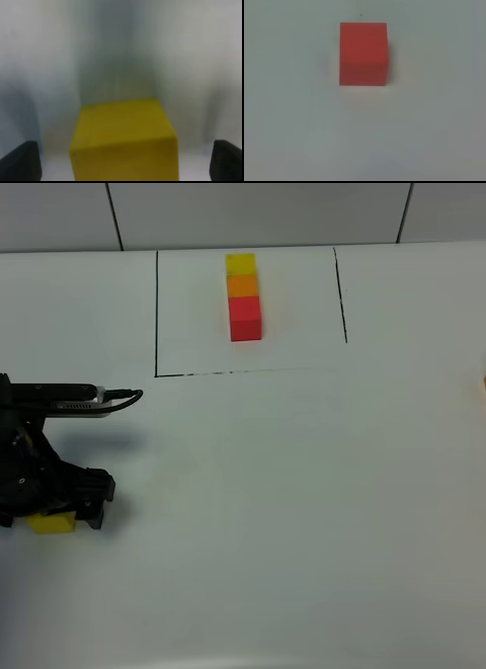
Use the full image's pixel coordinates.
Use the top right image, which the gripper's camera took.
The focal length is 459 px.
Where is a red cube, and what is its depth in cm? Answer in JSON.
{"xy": [362, 53], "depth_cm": 37.2}
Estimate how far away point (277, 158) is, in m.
0.358
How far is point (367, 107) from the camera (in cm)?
38.8
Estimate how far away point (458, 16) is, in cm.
45.3
